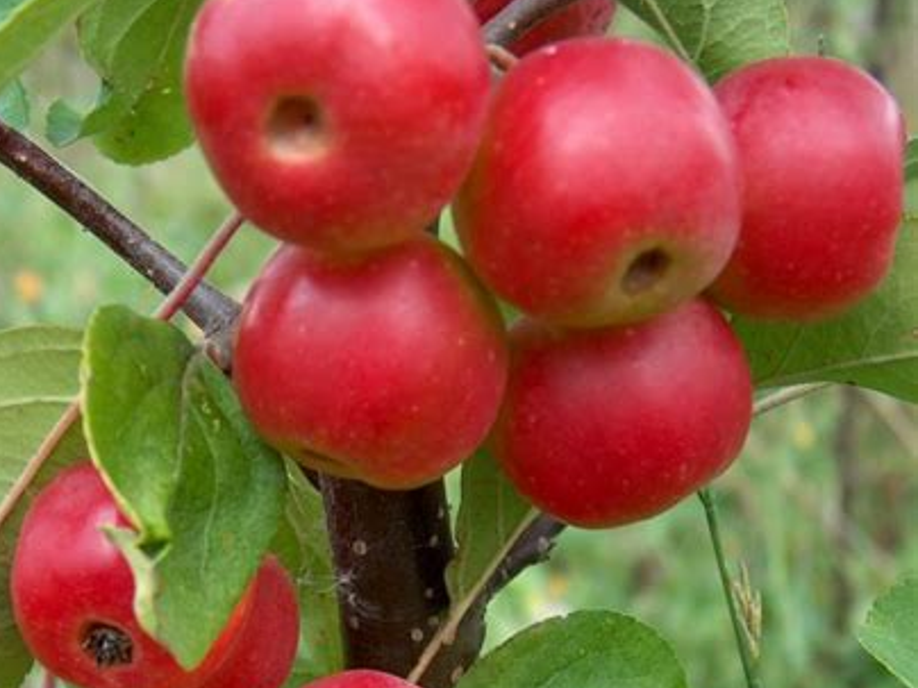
[request] Which is more close to camera, the surface at (148, 123) or the red crab apple at (337, 85)? Answer in a sentence.
[reply] Of the red crab apple at (337, 85) and the surface at (148, 123), the one nearer the lens is the red crab apple at (337, 85).
[request] Say the depth of the surface at (616, 489). Answer in cm. Answer in a sentence.
[reply] The depth of the surface at (616, 489) is 35.2cm.
[request] distance from the dark brown branch at (107, 228) to the leaf with hole at (180, 475)? Answer in cm. Answer in a sentence.
[reply] The dark brown branch at (107, 228) and the leaf with hole at (180, 475) are 6.8cm apart.
[request] Which of the two, the dark brown branch at (107, 228) or the cluster of crab apples at (405, 407), is further from the camera? Answer in a sentence.
[reply] Given the dark brown branch at (107, 228) and the cluster of crab apples at (405, 407), the farther one from the lens is the dark brown branch.
[request] If you measured straight from the cluster of crab apples at (405, 407) to the red crab apple at (337, 85) with a ruler, what would you get? Answer in cm. Answer in a sentence.
[reply] As the crow flies, the cluster of crab apples at (405, 407) to the red crab apple at (337, 85) is 4.0cm.
[request] Tell me the distance from the viewpoint to the leaf with hole at (180, 475). Answer in cm. Answer in a sentence.
[reply] Measured from the camera, the leaf with hole at (180, 475) is 33.9cm away.
[request] Give me the direct distance from the surface at (616, 489) to the surface at (148, 123). Answer in cm. Answer in a sentence.
[reply] The segment joining the surface at (616, 489) and the surface at (148, 123) has a length of 10.2cm.
